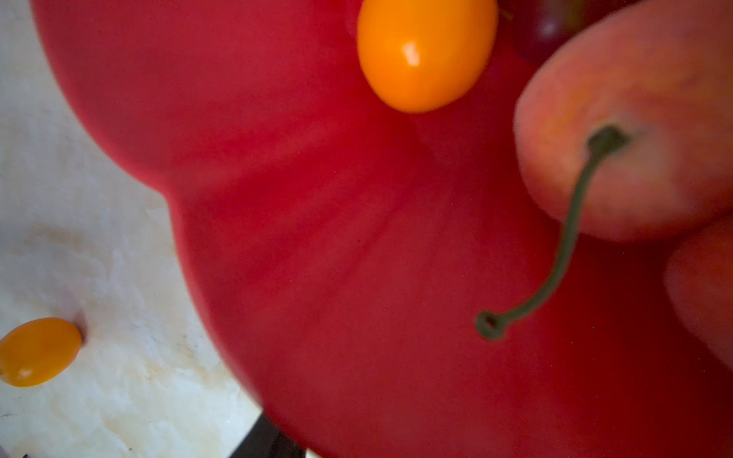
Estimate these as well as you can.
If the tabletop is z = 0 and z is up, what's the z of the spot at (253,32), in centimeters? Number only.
2.2
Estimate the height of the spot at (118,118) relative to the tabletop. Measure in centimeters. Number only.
4.7
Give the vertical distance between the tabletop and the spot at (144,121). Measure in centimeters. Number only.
4.4
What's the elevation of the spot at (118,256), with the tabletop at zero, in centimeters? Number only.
0.0
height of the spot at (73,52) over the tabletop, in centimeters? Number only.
5.0
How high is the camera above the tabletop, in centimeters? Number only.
9.0
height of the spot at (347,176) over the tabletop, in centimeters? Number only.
1.9
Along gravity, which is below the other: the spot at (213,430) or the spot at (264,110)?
spot at (213,430)
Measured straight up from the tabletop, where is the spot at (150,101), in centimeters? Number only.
4.2
